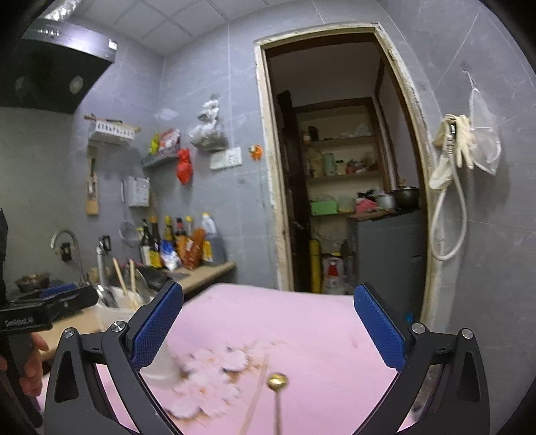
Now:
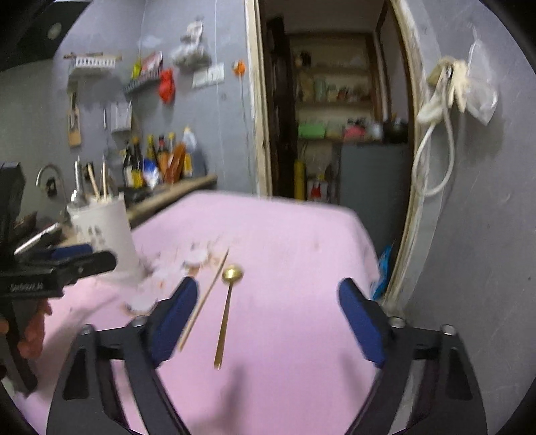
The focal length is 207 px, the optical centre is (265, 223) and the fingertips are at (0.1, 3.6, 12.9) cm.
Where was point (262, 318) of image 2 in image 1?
[314, 422]
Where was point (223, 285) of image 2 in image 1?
[270, 393]
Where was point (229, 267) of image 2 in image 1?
[275, 375]
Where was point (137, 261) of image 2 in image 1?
[173, 365]
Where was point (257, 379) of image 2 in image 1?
out of view
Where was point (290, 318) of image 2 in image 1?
[342, 419]
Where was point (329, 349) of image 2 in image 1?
out of view
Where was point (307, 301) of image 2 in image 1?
[355, 402]
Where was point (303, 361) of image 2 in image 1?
out of view
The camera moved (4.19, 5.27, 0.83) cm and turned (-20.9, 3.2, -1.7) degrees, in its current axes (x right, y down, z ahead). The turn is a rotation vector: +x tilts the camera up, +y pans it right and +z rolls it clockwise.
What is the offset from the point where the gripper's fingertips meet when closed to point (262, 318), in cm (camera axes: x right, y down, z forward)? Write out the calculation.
Match in image 1: (314, 422)
Lens distortion: too large to triangulate
Depth ≈ 20.0 cm
Right of the camera ≈ -0.4 cm
Down from the camera ≈ 9.9 cm
Offset = (right, down, depth) - fingertips = (-0.4, 9.9, 20.0) - (0.1, 3.6, 12.9) = (-0.5, 6.3, 7.1) cm
Is that point where the fingertips would close? no
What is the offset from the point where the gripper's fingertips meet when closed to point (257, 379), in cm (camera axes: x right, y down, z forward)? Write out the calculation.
Match in image 1: out of view, so can't triangulate
Depth ≈ 13.4 cm
Right of the camera ≈ -0.7 cm
Down from the camera ≈ 12.9 cm
Offset = (right, down, depth) - fingertips = (-0.7, 12.9, 13.4) - (0.1, 3.6, 12.9) = (-0.8, 9.3, 0.5) cm
Is that point where the fingertips would close? no
